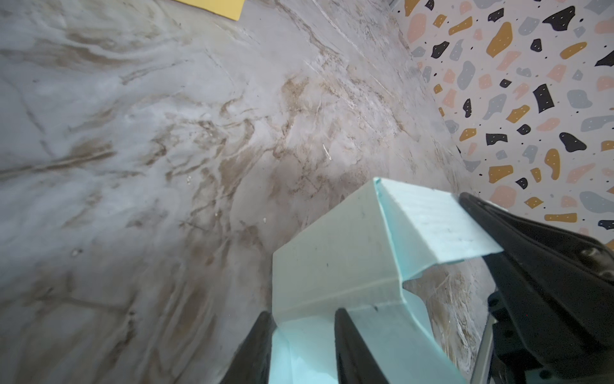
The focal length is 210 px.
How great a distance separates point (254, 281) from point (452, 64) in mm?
729

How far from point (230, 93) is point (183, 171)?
8.2 centimetres

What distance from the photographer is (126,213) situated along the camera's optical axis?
0.12m

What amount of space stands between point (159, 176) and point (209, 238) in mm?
48

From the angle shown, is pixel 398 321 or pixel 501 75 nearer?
pixel 398 321

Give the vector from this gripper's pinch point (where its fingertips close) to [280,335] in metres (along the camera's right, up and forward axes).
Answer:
(-0.014, -0.032, 0.048)

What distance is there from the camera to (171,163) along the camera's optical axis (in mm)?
142

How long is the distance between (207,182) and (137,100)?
0.07 metres

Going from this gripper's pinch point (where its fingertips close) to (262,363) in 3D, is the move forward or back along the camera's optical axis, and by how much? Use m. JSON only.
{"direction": "back", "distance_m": 0.022}

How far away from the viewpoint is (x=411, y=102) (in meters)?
0.45

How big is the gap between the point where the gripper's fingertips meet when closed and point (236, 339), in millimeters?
62

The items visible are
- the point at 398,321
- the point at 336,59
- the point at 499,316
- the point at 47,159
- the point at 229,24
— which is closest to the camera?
the point at 398,321

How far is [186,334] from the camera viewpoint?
0.391ft

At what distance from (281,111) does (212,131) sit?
7.8 cm

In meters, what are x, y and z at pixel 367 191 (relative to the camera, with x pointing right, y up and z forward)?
(0.029, 0.004, 0.095)

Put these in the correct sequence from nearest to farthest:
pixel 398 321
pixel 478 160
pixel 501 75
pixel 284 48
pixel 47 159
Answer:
pixel 398 321
pixel 47 159
pixel 284 48
pixel 501 75
pixel 478 160

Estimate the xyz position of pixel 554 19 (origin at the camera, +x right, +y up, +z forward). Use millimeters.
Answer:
(526, 358, 455)

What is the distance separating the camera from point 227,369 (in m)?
0.12

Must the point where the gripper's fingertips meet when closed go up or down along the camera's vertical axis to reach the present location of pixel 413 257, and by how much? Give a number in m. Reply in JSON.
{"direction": "up", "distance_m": 0.032}

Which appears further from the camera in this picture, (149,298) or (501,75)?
(501,75)

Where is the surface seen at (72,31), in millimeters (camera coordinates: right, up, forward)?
(-140, 97, 132)

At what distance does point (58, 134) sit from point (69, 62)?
45 mm

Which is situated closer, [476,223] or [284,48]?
[476,223]

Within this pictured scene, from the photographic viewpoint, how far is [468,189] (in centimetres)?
50.2

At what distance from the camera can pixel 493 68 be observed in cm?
53.0

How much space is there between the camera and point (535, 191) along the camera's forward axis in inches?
20.92

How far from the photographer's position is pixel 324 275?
0.11 metres
